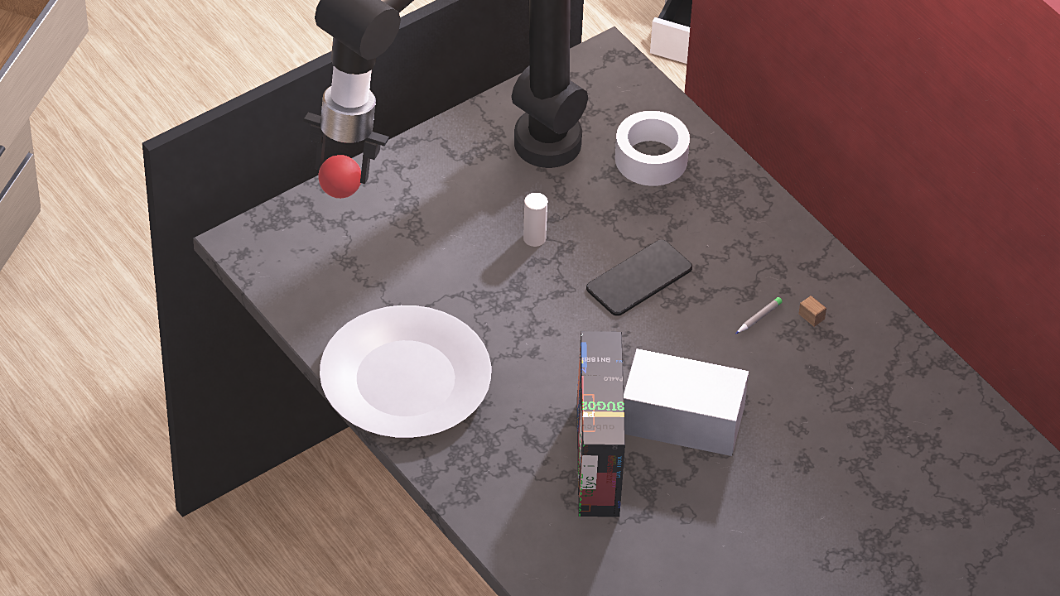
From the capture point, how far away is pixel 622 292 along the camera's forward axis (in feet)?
15.50

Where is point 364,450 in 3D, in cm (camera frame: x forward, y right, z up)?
(551.3, -27.9, -25.8)

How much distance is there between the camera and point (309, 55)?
20.094 ft

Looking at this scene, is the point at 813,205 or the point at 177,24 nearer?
the point at 813,205

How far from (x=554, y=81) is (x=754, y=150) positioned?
0.58 meters

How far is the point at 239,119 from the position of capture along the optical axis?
15.832 feet

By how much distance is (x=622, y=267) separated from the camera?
4755mm

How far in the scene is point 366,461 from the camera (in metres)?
5.50

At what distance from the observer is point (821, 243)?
15.772ft

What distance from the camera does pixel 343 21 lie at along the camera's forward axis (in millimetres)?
4298

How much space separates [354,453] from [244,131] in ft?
2.76

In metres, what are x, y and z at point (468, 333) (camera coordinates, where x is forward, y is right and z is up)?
(4.652, -0.088, -0.050)

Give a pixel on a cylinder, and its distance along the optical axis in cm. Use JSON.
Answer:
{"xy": [535, 219], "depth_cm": 474.4}

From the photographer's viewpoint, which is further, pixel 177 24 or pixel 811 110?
pixel 177 24

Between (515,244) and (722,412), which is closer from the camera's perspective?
(722,412)

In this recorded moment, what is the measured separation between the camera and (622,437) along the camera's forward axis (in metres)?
4.36

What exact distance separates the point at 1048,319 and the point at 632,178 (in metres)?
0.65

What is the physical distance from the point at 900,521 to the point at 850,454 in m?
0.13

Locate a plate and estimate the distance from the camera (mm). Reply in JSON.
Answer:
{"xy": [405, 371], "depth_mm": 4623}
